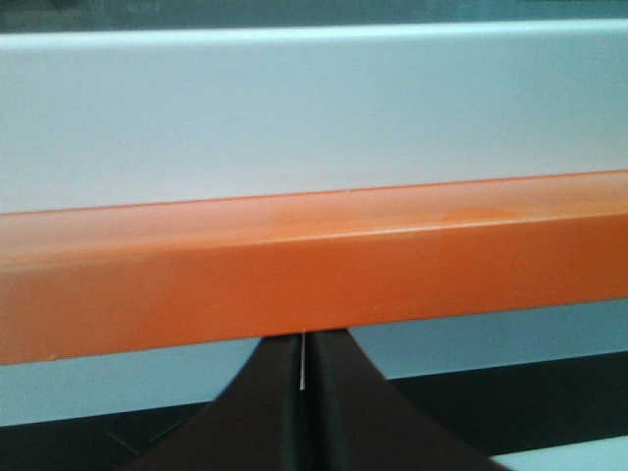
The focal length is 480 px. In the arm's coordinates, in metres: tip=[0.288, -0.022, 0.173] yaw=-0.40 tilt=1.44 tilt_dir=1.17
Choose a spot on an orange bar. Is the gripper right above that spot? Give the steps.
Orange bar: at (105, 280)
Spot straight below the gripper: (306, 337)
Gap right in the image ~ -0.037 m
Gap up in the image ~ -0.018 m (as if seen from straight overhead; perspective puts the point's pixel above the landing spot)
Image right, in the arm's axes = (cos(yaw), sin(yaw)) = (cos(-0.40), sin(-0.40)) = (0.921, -0.389)
Image up, in the arm's axes = (-sin(yaw), cos(yaw)) = (0.389, 0.921)
Move = gap right * image right + gap up * image up = -0.037 * (0.921, -0.389) + (-0.018) * (0.389, 0.921) = (-0.041, -0.002) m
Goal = tip + move = (0.288, -0.022) + (-0.041, -0.002) = (0.247, -0.024) m
Distance to move = sqrt((-0.041)**2 + (-0.002)**2) = 0.041 m
Lined up (within 0.02 m)? 0.041 >= 0.02, so no
